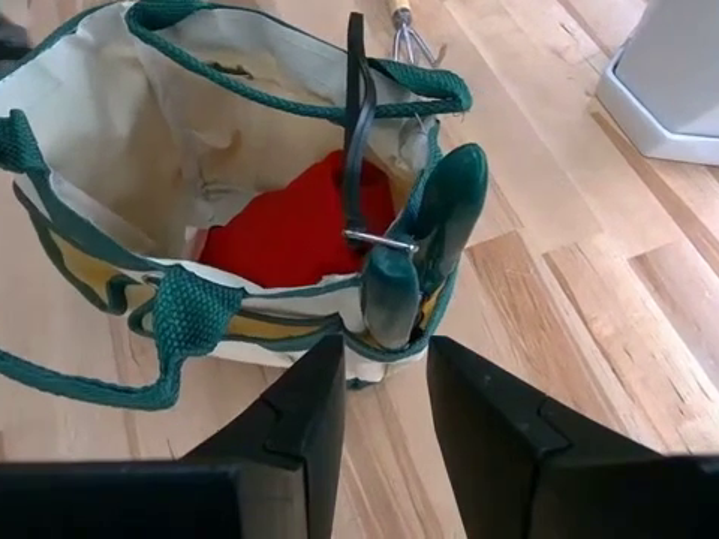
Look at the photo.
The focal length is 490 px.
Order the surface at (701,379) and the surface at (542,457) by distance to the camera: which is closest? The surface at (542,457), I think.
Would the surface at (661,363) be farther from the viewpoint than the surface at (475,403)? (yes/no) Yes.
More than 100 mm between the camera and the surface at (47,410)? (yes/no) Yes.
How far apart, point to point, are the surface at (47,410) and the surface at (706,412)? Somewhere around 373 mm.
